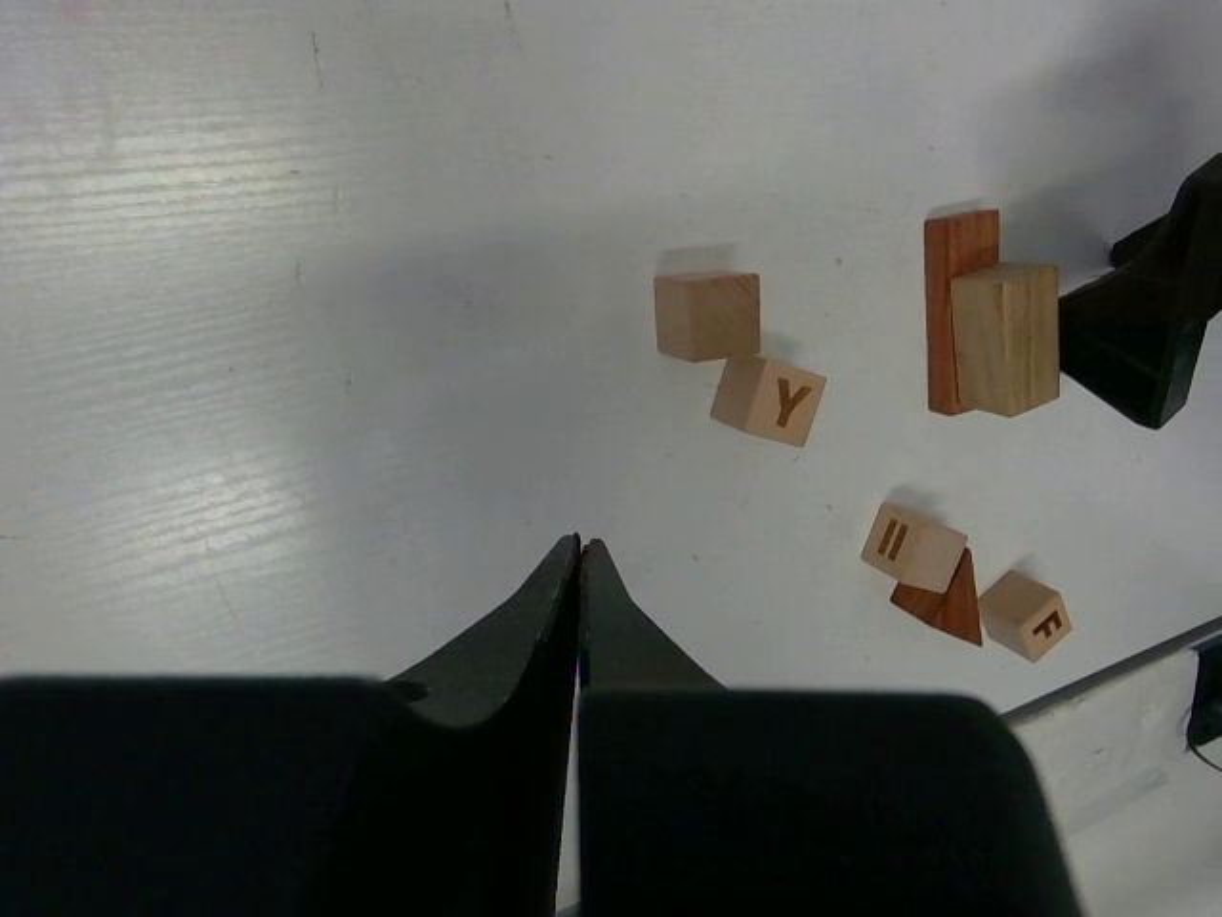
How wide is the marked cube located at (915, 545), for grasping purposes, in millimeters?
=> About 41 millimeters
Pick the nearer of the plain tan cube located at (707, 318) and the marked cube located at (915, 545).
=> The plain tan cube
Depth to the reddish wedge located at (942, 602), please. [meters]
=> About 0.358 meters
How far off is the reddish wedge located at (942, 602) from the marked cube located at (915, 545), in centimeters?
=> About 3.8 centimeters
